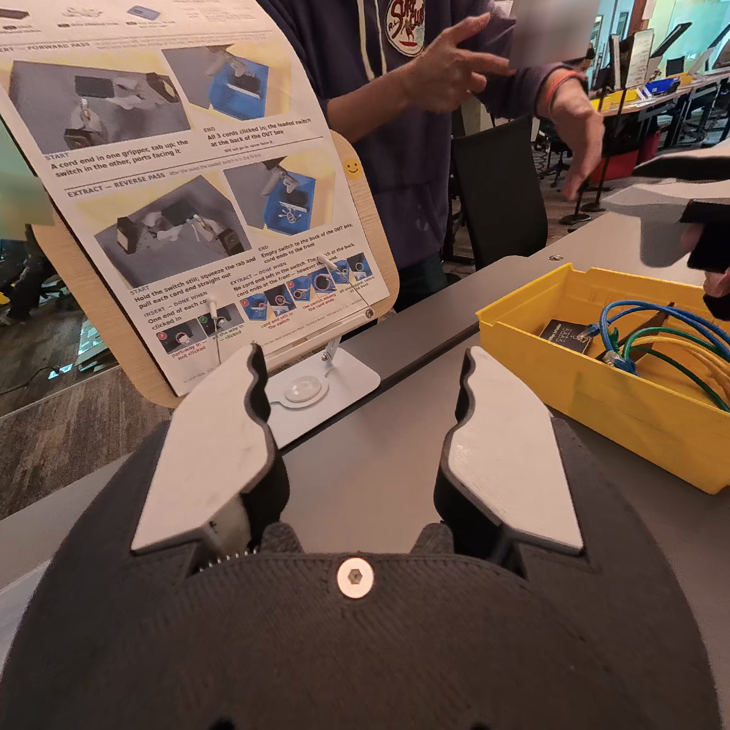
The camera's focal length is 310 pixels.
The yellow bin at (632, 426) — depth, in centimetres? around 31.4 centimetres
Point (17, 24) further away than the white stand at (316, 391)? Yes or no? no
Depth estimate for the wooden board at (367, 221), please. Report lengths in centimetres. around 40.3 centimetres
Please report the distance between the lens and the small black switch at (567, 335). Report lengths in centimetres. around 45.9 centimetres
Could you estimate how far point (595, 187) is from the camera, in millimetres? around 3552 millimetres
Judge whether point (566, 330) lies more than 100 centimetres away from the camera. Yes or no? no
